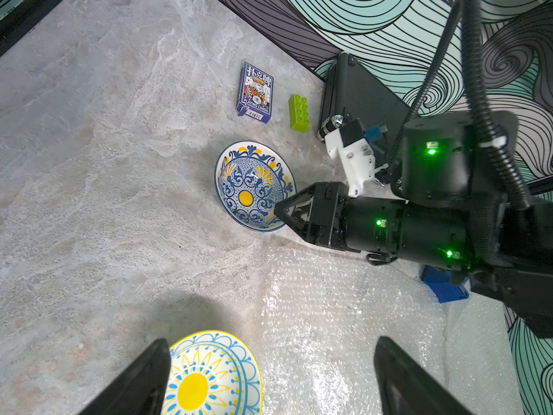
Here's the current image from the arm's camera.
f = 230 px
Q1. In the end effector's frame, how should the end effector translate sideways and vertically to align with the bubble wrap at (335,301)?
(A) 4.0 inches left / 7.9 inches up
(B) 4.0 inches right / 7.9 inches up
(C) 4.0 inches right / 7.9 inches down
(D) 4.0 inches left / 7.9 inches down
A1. (C)

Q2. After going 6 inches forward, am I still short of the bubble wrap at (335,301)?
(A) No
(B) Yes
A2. (B)

